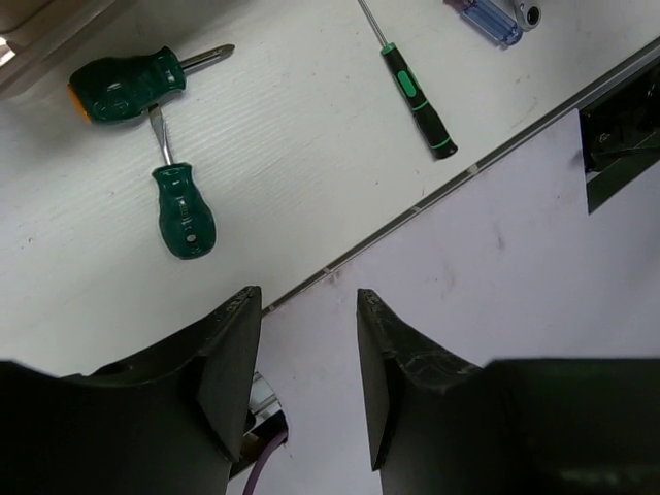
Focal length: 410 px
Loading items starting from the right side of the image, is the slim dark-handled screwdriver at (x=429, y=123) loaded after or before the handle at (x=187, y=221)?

Before

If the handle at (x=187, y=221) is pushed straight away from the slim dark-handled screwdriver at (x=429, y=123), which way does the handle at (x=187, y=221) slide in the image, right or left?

Left

